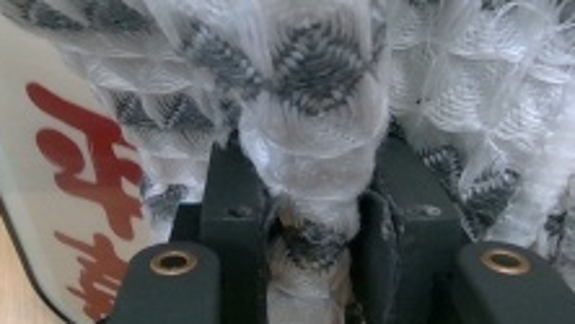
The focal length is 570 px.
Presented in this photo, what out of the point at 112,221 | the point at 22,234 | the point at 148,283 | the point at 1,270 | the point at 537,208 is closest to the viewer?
the point at 148,283

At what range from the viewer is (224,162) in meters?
0.085

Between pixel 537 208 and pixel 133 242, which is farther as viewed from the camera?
pixel 133 242

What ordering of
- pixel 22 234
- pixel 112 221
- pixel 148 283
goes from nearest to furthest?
pixel 148 283
pixel 112 221
pixel 22 234

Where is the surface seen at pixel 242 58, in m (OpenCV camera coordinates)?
(-0.006, -0.013, 0.068)

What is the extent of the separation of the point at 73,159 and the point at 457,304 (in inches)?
4.72

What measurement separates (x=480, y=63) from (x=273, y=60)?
30mm

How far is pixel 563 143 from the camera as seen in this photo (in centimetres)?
8.0

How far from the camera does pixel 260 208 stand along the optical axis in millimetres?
77

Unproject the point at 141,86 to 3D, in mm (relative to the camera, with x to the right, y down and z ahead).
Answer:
(-21, -11, 80)

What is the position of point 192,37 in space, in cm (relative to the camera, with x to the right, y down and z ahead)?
(-1.2, -1.5, 6.9)

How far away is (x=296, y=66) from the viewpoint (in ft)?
0.221

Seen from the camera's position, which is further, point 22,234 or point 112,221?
point 22,234

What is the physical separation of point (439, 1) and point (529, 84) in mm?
17

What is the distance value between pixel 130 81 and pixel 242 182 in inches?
0.85

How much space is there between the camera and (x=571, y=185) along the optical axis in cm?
8.5

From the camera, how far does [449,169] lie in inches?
3.57

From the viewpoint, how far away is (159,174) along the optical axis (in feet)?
0.311

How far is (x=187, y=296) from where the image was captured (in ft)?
0.206

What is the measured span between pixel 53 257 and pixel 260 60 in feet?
0.531

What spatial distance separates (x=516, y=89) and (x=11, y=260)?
0.250 m

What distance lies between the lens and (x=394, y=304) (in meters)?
0.077

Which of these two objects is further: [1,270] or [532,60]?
[1,270]
